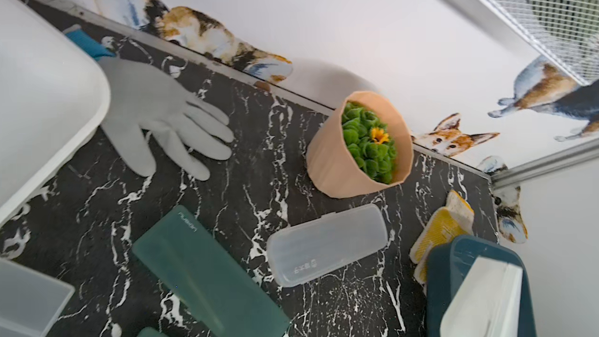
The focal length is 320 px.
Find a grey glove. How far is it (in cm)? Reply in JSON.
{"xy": [153, 105], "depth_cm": 38.4}
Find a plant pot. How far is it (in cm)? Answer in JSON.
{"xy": [333, 171], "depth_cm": 44.5}
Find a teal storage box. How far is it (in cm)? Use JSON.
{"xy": [185, 257], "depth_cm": 35.8}
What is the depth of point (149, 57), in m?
0.428
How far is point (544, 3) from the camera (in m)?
0.259
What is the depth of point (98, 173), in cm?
35.8
